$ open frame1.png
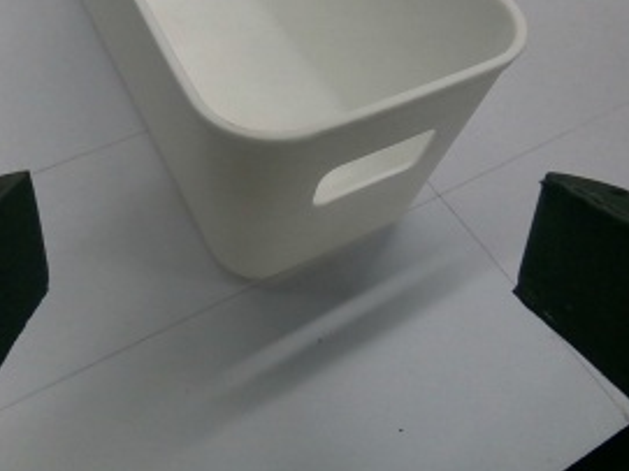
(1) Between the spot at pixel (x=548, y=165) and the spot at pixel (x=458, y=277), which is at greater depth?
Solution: spot at pixel (x=548, y=165)
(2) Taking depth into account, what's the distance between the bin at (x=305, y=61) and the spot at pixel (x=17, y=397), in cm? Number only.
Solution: 19.8
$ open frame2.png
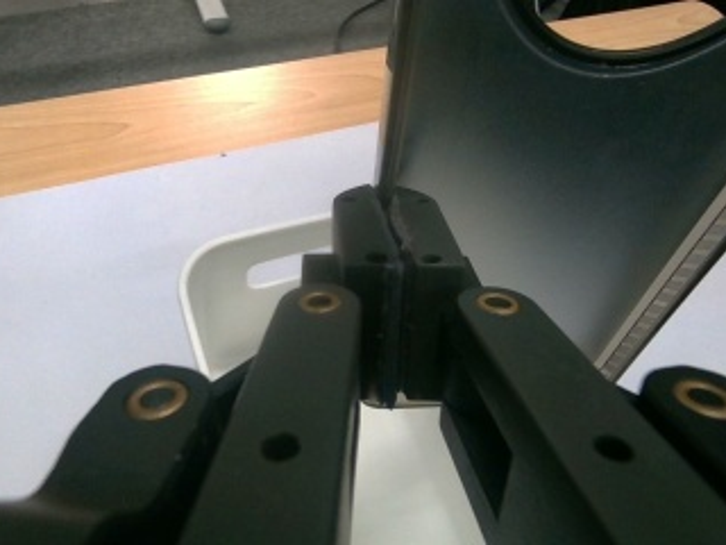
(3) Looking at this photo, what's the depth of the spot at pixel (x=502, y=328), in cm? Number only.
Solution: 7.3
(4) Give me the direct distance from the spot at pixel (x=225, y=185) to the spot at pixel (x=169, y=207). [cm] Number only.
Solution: 3.8
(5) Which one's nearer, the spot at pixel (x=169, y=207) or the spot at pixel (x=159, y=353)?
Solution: spot at pixel (x=159, y=353)
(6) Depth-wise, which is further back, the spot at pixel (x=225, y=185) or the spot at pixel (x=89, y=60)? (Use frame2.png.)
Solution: spot at pixel (x=89, y=60)
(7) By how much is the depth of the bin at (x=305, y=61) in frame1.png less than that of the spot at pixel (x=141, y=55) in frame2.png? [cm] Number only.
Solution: 100.6
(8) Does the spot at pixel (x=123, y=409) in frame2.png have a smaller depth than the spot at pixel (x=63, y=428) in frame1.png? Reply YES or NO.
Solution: YES
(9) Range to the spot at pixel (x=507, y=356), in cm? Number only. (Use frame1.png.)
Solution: 19.8
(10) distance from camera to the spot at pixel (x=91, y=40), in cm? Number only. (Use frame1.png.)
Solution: 25.4
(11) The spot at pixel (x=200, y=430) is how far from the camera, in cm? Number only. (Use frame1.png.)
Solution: 16.8
